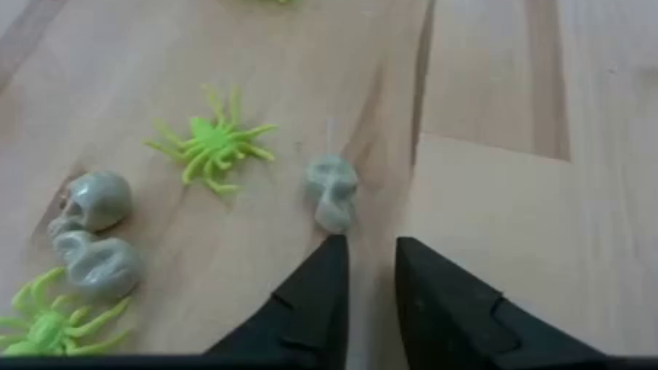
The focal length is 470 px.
How far from the camera would you say the spot at x=175, y=276 is?
Answer: It's roughly 108 mm from the lens.
How far from the camera would you say the spot at x=291, y=343 is?
Answer: It's roughly 61 mm from the lens.
How far from the camera would you say the spot at x=489, y=257 is?
Answer: It's roughly 115 mm from the lens.
How far from the camera would you say the spot at x=408, y=120 is?
Answer: It's roughly 135 mm from the lens.
How far from the camera would you say the spot at x=283, y=335 is?
Answer: It's roughly 62 mm from the lens.
How far from the camera would you say the spot at x=290, y=70 is?
Answer: It's roughly 143 mm from the lens.
Give me the depth of the spot at x=252, y=53.
Answer: Looks like 145 mm.
